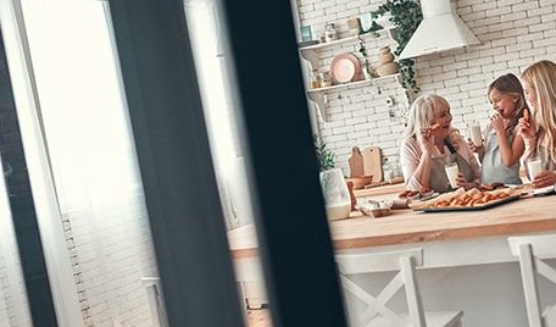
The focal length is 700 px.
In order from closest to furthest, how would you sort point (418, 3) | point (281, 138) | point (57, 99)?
point (281, 138)
point (57, 99)
point (418, 3)

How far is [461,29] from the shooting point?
531 centimetres

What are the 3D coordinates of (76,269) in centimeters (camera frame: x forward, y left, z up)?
(123, 34, -18)

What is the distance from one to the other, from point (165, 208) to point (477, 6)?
570 centimetres

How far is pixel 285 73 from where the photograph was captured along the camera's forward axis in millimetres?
234

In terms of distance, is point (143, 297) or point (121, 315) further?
point (121, 315)

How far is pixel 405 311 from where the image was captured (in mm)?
3042

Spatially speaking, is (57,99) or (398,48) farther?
(398,48)

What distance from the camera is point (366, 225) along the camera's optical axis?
2.49 meters

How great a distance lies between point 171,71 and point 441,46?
5.23 m

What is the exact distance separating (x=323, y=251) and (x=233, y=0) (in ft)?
0.29

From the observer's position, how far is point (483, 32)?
5.55 metres

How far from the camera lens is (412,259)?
204 cm

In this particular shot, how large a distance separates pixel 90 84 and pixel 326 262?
1.38ft

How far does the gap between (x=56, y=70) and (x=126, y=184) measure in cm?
102

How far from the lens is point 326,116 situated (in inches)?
246

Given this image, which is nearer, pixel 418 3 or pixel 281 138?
pixel 281 138

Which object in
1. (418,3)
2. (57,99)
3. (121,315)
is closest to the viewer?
(121,315)

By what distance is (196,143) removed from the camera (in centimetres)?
24

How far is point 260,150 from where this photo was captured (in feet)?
0.77

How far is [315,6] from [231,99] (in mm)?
6073

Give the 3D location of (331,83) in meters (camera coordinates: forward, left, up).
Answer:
(6.12, -0.47, 0.70)

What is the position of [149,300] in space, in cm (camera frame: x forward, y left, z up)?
(52, 9, -10)
